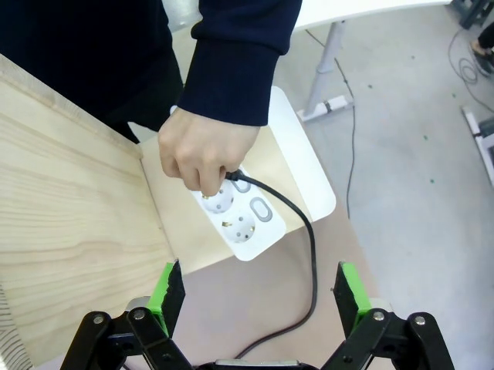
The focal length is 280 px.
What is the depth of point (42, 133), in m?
0.167
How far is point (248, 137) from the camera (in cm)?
25.0
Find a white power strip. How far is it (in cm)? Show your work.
Pixel: (242, 215)
Opposite edges: (217, 229), (263, 195)
Span in the image = sqrt((263 - 217)**2 + (229 - 195)**2) = 57 px
True span ~ 6.7 cm
Depth = focal length * true span / span in the image = 280 * 6.7 / 57 = 32.9 cm
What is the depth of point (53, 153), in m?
0.177
